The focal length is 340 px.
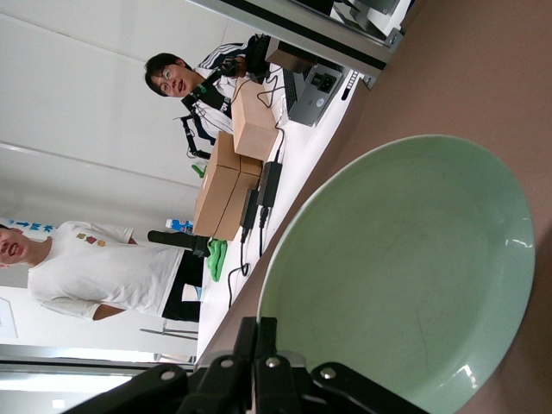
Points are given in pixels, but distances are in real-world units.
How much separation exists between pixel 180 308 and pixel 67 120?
1.445 m

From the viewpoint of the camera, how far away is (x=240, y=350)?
5.07 inches

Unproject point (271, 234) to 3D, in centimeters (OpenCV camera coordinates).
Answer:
(-1.6, 5.1, 73.0)

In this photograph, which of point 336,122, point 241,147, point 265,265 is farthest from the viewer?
point 241,147

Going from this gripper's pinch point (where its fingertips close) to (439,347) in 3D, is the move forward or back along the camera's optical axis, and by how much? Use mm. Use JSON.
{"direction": "forward", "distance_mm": 31}

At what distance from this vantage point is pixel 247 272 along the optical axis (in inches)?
32.67

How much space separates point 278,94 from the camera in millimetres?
892

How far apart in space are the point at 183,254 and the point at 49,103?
4.414 feet

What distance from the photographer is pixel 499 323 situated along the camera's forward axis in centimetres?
19.3

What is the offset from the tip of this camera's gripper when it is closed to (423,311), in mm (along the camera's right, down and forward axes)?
(93, -5, 25)

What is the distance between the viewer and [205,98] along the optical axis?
1472 mm

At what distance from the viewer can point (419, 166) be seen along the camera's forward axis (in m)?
0.160

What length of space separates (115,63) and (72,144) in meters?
0.646

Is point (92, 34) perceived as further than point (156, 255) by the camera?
Yes

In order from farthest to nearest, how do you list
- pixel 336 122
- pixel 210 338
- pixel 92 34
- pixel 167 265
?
pixel 92 34
pixel 167 265
pixel 210 338
pixel 336 122

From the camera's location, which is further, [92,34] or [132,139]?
[132,139]

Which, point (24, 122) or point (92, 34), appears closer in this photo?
point (92, 34)

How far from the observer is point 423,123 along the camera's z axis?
0.344 metres

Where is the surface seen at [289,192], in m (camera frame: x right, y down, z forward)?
(0.022, -0.036, 0.680)

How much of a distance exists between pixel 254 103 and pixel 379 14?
1.535 feet

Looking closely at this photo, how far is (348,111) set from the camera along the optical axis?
1.648 feet

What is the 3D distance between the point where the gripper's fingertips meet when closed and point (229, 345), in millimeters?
737

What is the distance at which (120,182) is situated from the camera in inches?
94.87

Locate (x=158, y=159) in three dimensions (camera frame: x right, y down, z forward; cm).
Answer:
(-84.3, -35.6, 233.7)

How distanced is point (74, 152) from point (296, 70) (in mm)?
2183

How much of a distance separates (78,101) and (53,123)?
0.792 feet

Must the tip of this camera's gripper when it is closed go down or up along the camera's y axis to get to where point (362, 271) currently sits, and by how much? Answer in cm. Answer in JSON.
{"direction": "up", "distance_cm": 3.0}
